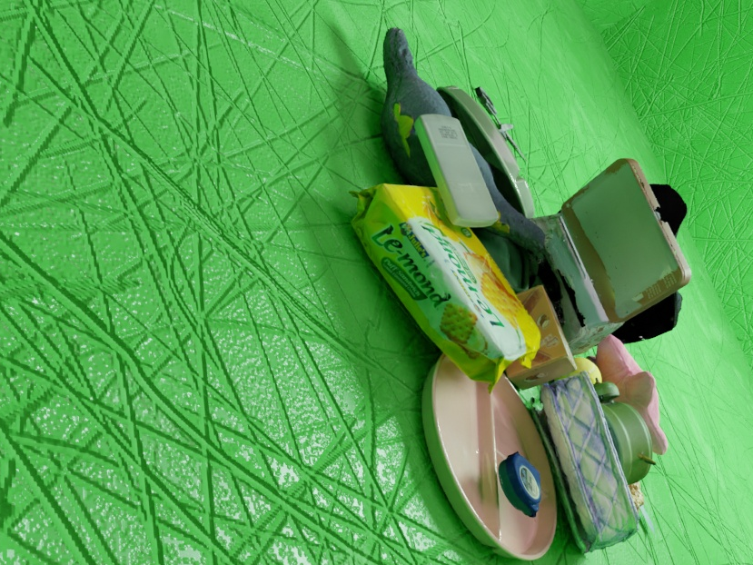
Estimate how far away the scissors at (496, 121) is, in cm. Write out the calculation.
Opposite edges: (475, 87), (524, 156)
Physical span across the line of sight ~ 15.6 cm
Span in pixels = sqrt((524 - 475)**2 + (156 - 87)**2) = 85 px
Focal length ~ 830 px
Distance from the camera = focal length * physical span / span in pixels = 830 * 15.6 / 85 = 152.3 cm
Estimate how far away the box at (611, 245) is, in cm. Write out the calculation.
Opposite edges: (540, 276), (664, 206)
Physical span across the line of sight ~ 18.4 cm
Span in pixels = sqrt((664 - 540)**2 + (276 - 206)**2) = 142 px
Distance from the camera = focal length * physical span / span in pixels = 830 * 18.4 / 142 = 107.5 cm
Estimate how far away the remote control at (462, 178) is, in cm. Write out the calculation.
Opposite edges: (432, 114), (478, 227)
Physical span across the line of sight ~ 13.8 cm
Span in pixels = sqrt((478 - 432)**2 + (227 - 114)**2) = 122 px
Distance from the camera = focal length * physical span / span in pixels = 830 * 13.8 / 122 = 93.9 cm
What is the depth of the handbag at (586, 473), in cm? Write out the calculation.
Opposite edges: (557, 380), (612, 546)
Physical span across the line of sight ~ 20.3 cm
Span in pixels = sqrt((612 - 557)**2 + (546 - 380)**2) = 175 px
Distance from the camera = focal length * physical span / span in pixels = 830 * 20.3 / 175 = 96.3 cm
